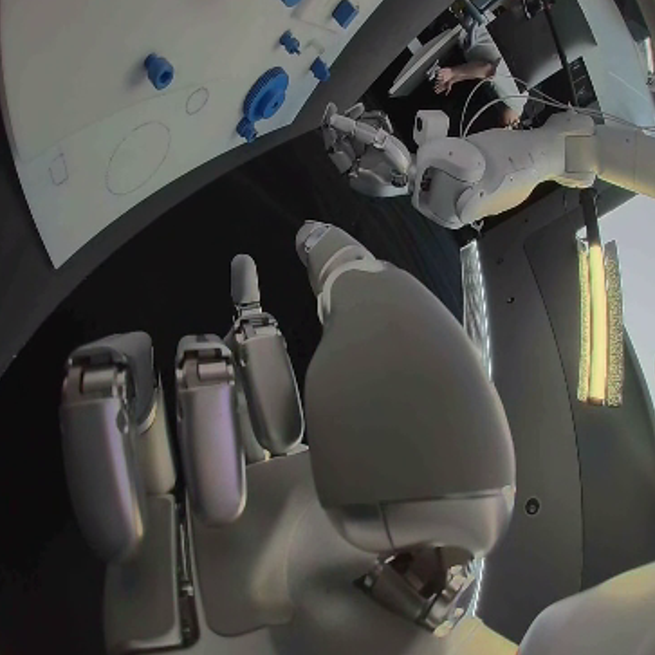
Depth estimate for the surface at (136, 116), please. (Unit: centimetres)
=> The depth is 10.8 centimeters.
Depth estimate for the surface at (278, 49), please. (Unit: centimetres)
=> The depth is 17.1 centimeters.
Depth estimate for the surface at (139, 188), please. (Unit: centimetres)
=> The depth is 17.0 centimeters.
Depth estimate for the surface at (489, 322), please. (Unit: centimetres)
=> The depth is 204.9 centimeters.
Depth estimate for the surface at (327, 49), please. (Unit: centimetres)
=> The depth is 23.0 centimeters.
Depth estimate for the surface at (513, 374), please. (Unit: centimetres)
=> The depth is 160.6 centimeters.
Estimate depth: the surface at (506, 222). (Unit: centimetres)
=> Depth: 240.7 centimeters.
